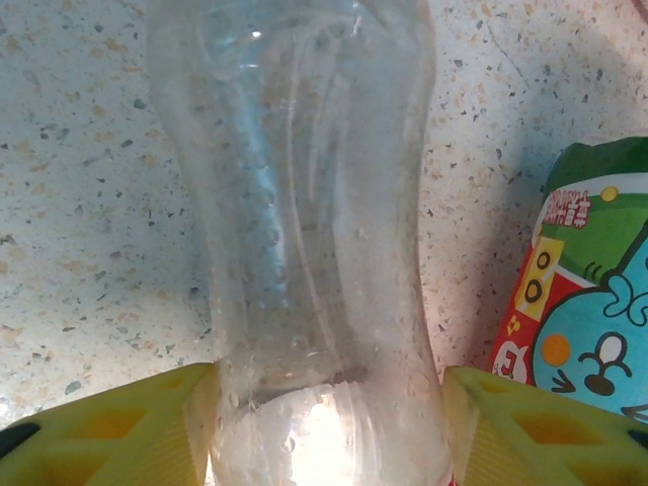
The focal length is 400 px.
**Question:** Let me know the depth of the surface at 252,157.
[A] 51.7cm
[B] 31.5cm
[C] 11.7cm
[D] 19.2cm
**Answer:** [C]

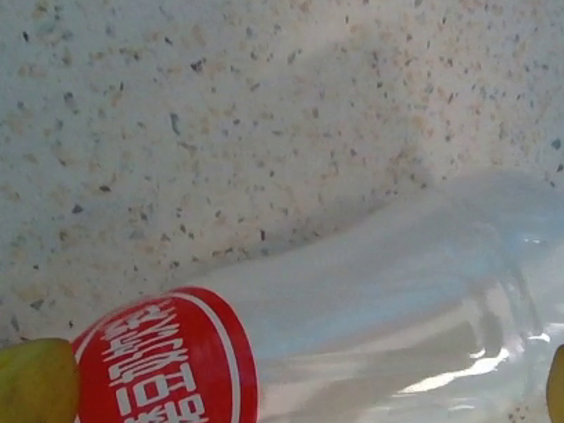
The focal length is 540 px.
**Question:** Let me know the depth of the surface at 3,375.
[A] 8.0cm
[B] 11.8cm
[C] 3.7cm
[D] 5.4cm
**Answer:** [A]

